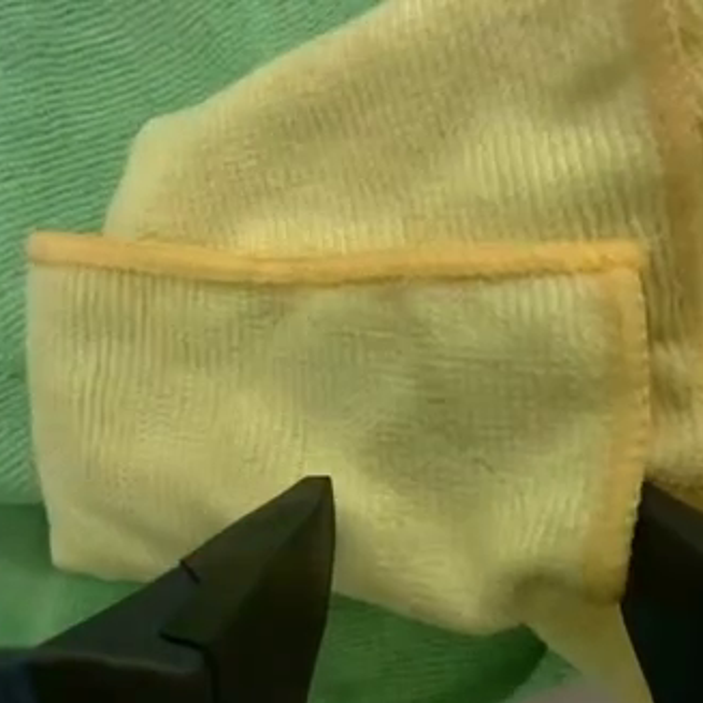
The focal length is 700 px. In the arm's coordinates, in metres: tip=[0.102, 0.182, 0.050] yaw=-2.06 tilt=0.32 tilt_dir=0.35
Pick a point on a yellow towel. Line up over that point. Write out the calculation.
Yellow towel: at (433, 388)
Where the gripper would land: (480, 514)
Offset right in the picture: about -0.006 m
Offset up in the picture: about 0.020 m
Picture right, in the arm's axes = (cos(yaw), sin(yaw)) = (cos(-2.06), sin(-2.06)) = (-0.470, -0.883)
Picture up, in the arm's axes = (-sin(yaw), cos(yaw)) = (0.883, -0.470)
Move = offset right * picture right + offset up * picture up = -0.006 * (-0.470, -0.883) + 0.020 * (0.883, -0.470) = (0.020, -0.004) m
New position = tip + move = (0.102, 0.182) + (0.020, -0.004) = (0.122, 0.178) m
Length of the move = sqrt(0.020^2 + (-0.004)^2) = 0.02040 m
Already lined up (within 0.02 m)? 0.02040 >= 0.02, so no
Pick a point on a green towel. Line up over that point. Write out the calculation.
Green towel: at (3, 237)
Where the gripper would land: (480, 514)
Offset right in the picture: about -0.109 m
Offset up in the picture: about 0.047 m
Picture right, in the arm's axes = (cos(yaw), sin(yaw)) = (cos(-2.06), sin(-2.06)) = (-0.470, -0.883)
Picture up, in the arm's axes = (-sin(yaw), cos(yaw)) = (0.883, -0.470)
Move = offset right * picture right + offset up * picture up = -0.109 * (-0.470, -0.883) + 0.047 * (0.883, -0.470) = (0.093, 0.074) m
New position = tip + move = (0.102, 0.182) + (0.093, 0.074) = (0.195, 0.256) m
Length of the move = sqrt(0.093^2 + 0.074^2) = 0.119 m
Already lined up (within 0.02 m)? 0.119 >= 0.02, so no
